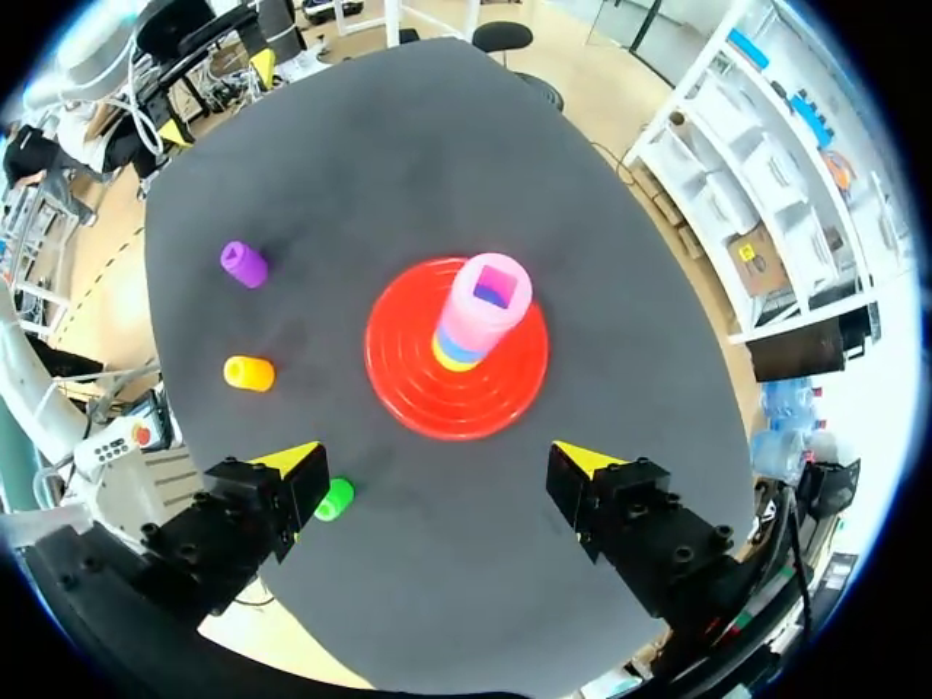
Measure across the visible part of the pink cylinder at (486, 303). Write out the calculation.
Actual size ~ 3.3 cm
Endpoints: (458, 275), (511, 329)
Size in the image = sqrt((511 - 458)**2 + (329 - 275)**2) = 76 px
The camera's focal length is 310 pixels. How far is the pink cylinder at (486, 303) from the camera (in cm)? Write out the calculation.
Distance = focal length * actual size / size in the image = 310 * 3.3 / 76 = 13.5 cm
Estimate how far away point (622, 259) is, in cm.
31.6
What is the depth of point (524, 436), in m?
0.279
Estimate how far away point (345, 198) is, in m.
0.314
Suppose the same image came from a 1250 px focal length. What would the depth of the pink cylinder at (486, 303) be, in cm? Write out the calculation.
Distance = focal length * actual size / size in the image = 1250 * 3.3 / 76 = 54.3 cm
